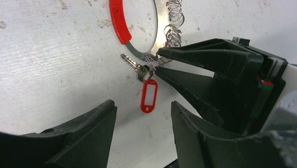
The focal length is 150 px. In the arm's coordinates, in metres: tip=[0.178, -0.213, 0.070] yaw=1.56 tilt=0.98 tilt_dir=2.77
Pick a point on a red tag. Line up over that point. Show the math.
Red tag: pixel (148, 96)
Where the gripper would land: (123, 98)
Gap right in the image ≈ 0.037 m
Gap up in the image ≈ 0.002 m
Image right, in the arm's axes = (cos(yaw), sin(yaw)) = (cos(1.56), sin(1.56)) = (0.011, 1.000)
Image up, in the arm's axes = (-sin(yaw), cos(yaw)) = (-1.000, 0.011)
Move = gap right * image right + gap up * image up = 0.037 * (0.011, 1.000) + 0.002 * (-1.000, 0.011) = (-0.002, 0.037) m
Target = tip + move = (0.178, -0.213) + (-0.002, 0.037) = (0.176, -0.176) m
Distance to move = sqrt((-0.002)^2 + 0.037^2) = 0.037 m
Lined up before moving (within 0.02 m)? 0.037 >= 0.02, so no
